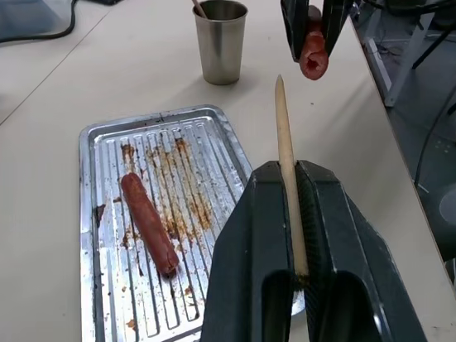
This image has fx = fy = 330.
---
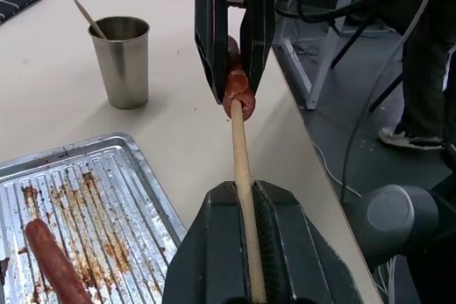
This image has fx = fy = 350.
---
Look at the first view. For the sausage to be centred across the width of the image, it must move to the right.
